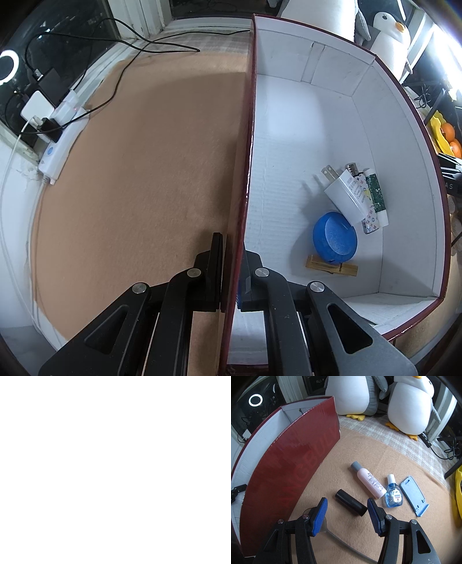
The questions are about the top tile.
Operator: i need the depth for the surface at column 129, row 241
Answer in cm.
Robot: 15.2 centimetres
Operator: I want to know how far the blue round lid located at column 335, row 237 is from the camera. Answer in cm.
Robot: 13.2 centimetres
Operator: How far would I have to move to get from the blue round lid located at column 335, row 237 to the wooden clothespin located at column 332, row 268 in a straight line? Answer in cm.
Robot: 3.0 centimetres
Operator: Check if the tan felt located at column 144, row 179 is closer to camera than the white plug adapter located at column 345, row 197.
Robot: no
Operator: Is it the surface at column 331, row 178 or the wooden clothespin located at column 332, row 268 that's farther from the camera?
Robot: the surface at column 331, row 178
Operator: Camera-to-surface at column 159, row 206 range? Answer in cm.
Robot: 16.4 centimetres
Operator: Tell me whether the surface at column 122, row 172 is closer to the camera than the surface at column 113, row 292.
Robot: no
